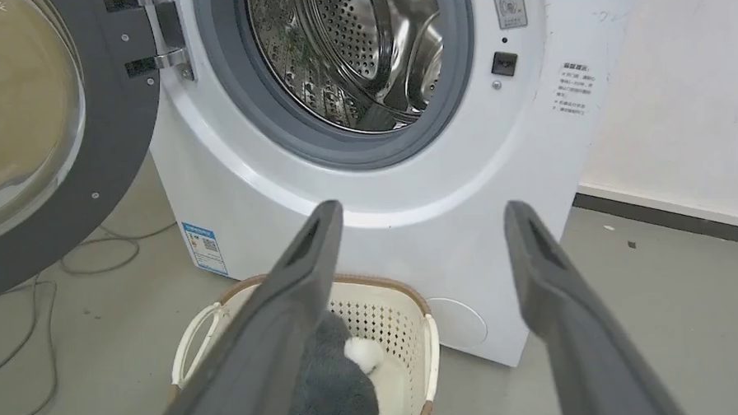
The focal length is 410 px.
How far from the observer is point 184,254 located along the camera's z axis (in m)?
0.880

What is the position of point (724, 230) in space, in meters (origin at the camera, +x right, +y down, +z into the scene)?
(0.794, 0.055, 0.811)

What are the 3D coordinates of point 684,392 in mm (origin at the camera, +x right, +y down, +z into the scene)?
(484, 287, 570)

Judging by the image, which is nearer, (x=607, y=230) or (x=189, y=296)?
(x=189, y=296)

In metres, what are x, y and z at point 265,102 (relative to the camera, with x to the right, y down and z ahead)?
(-0.139, -0.142, 0.559)

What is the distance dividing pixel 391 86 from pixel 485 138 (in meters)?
0.464

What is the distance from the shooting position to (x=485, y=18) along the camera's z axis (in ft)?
1.180

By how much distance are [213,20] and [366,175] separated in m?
0.258

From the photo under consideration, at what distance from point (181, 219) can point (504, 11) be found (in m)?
0.612

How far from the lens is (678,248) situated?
0.820 meters

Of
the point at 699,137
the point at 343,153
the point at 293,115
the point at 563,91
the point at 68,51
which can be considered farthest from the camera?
the point at 699,137

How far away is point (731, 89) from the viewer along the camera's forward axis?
2.201 ft

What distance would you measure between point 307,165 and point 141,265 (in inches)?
20.13

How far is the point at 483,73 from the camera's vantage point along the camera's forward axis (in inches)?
15.29

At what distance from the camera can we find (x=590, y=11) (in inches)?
11.98

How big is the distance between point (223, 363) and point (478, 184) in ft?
1.356

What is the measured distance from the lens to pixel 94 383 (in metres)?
0.659

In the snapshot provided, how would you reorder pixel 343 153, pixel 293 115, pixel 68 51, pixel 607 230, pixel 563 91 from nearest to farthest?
pixel 563 91
pixel 68 51
pixel 343 153
pixel 293 115
pixel 607 230

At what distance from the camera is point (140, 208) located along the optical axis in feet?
3.336

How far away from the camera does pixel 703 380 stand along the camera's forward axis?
58.8cm

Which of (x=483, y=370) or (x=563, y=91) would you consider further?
(x=483, y=370)

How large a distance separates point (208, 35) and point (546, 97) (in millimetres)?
400

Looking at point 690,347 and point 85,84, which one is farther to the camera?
point 690,347
